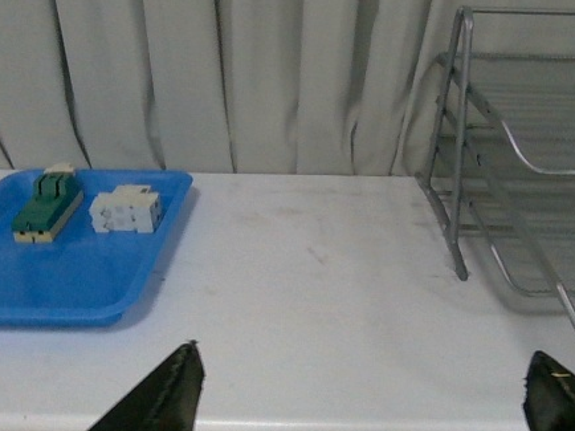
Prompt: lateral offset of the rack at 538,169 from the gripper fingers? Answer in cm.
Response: 19.2 centimetres to the right

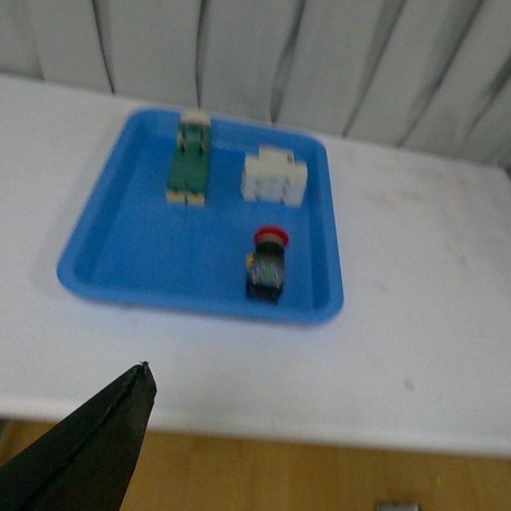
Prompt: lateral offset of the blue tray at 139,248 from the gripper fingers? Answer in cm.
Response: 16.3 centimetres to the left

